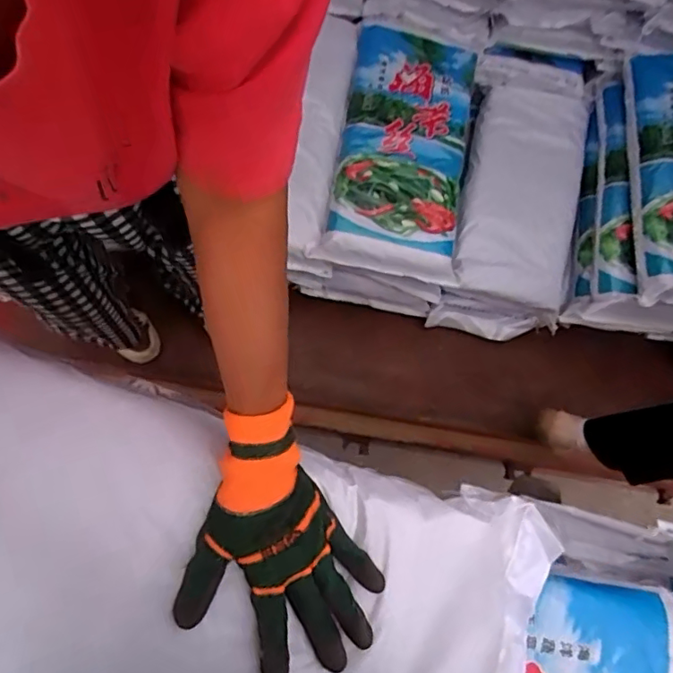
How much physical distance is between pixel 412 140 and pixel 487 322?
43.6 centimetres

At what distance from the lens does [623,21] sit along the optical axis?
1058 mm

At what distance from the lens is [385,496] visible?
1.552 feet

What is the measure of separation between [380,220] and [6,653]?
87.2 centimetres

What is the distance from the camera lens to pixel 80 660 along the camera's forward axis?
0.376 m

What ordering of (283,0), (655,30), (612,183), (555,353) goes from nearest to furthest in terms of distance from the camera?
(283,0) < (655,30) < (612,183) < (555,353)

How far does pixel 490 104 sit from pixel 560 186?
0.240m

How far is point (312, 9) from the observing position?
0.260 metres

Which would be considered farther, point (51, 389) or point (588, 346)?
point (588, 346)

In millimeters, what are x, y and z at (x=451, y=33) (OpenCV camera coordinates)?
(240, -633, 1151)

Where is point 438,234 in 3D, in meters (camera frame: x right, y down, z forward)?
(0.199, -0.200, 1.077)

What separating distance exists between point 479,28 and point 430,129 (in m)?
0.251

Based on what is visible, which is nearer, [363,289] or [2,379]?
[2,379]

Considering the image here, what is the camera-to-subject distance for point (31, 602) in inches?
15.31

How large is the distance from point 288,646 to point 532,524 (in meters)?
0.244

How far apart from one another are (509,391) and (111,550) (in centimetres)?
105.0

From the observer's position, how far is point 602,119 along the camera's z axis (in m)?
1.190

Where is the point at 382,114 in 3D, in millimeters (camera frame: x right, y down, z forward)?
(92, -444, 1101)

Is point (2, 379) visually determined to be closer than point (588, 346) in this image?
Yes

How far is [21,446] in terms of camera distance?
1.421 ft

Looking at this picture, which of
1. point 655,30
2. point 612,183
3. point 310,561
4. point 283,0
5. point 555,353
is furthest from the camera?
point 555,353

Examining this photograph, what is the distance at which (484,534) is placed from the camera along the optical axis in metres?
0.478

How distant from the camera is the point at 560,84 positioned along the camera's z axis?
3.905 feet
